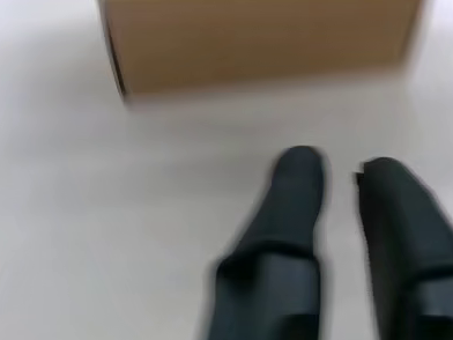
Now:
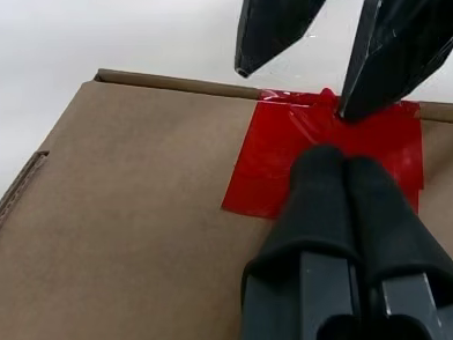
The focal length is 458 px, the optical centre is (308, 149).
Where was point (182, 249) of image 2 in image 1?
out of view
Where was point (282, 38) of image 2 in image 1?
out of view
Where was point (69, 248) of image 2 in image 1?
out of view
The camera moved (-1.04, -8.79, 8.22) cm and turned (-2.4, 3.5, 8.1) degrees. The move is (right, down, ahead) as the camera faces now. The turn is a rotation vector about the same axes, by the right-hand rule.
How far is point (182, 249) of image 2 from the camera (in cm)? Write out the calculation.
Match in image 1: out of view, so can't triangulate
Estimated depth ≈ 10.0 cm
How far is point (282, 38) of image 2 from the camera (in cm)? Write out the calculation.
Match in image 1: out of view, so can't triangulate
Estimated depth ≈ 18.2 cm
